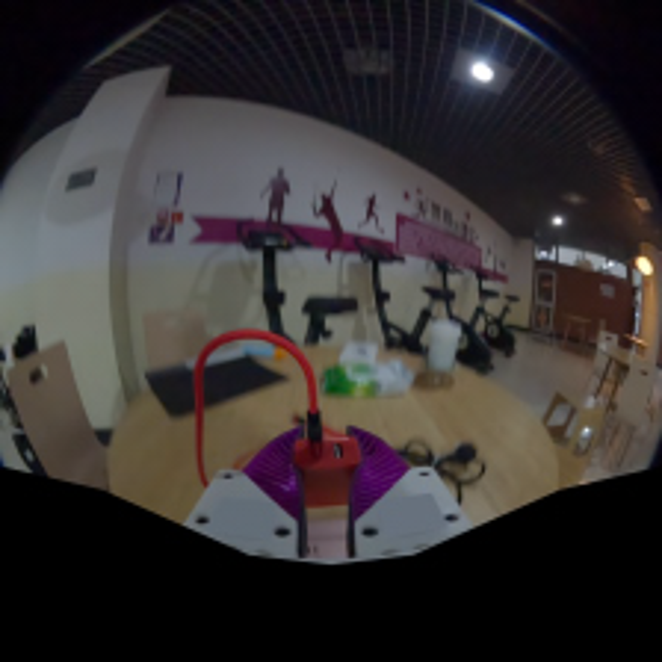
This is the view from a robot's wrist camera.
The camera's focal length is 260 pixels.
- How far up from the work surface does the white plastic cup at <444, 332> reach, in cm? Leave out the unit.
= 15.7
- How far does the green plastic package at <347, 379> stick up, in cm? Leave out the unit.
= 4.3
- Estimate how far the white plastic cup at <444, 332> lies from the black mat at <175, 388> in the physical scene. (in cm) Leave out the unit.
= 65.4
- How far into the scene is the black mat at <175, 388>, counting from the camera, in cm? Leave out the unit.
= 49.2
